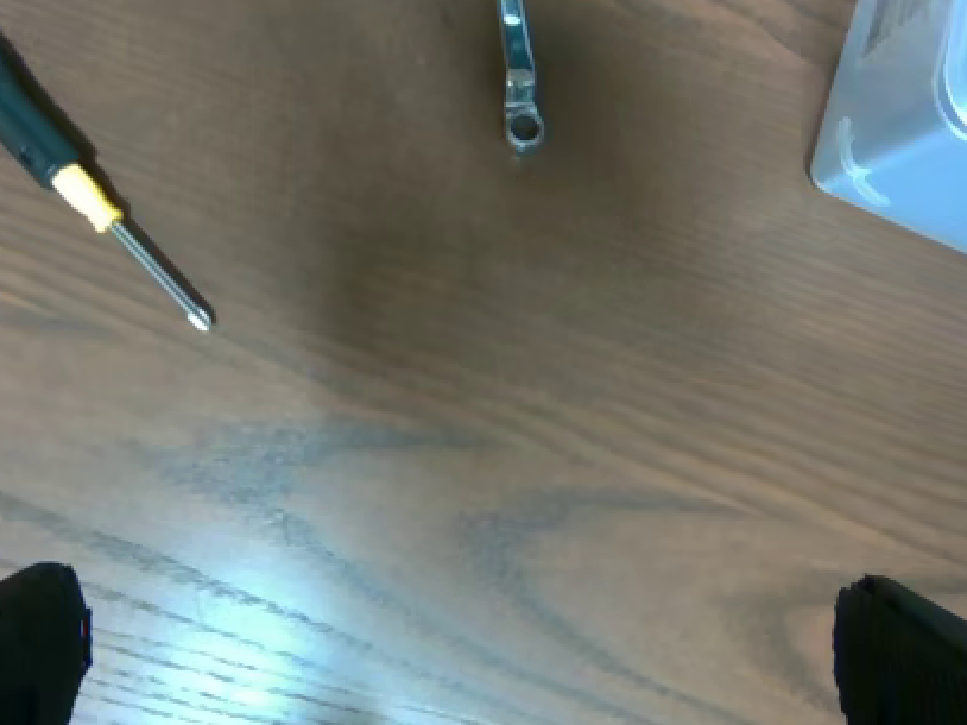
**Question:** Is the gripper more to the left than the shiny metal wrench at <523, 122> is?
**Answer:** Yes

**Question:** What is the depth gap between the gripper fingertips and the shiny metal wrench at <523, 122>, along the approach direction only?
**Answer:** 9.2 in from the fingertips.

